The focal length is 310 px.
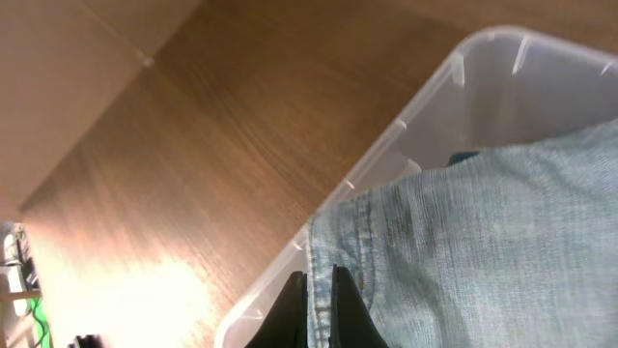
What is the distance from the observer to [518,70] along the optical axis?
0.664 ft

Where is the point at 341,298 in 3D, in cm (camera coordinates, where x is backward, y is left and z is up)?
(-7.4, -0.8, -3.0)

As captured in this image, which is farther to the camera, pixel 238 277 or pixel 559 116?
pixel 238 277

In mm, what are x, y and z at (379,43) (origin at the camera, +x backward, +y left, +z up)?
(-401, -94, 166)

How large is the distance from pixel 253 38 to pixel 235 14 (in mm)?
88

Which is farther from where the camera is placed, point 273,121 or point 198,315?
point 273,121

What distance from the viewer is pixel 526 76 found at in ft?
0.66

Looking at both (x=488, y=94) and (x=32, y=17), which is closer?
(x=488, y=94)

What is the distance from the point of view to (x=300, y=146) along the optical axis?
0.39 metres

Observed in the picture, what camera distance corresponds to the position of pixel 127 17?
1.797ft

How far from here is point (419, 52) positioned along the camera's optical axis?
372 mm

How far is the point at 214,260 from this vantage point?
1.242ft

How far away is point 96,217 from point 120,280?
0.13m

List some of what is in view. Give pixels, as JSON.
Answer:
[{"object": "denim", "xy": [483, 232]}]

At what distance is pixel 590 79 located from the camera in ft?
0.57

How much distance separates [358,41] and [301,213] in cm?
24.2

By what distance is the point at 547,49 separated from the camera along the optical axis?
0.18 meters

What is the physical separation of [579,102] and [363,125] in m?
0.20
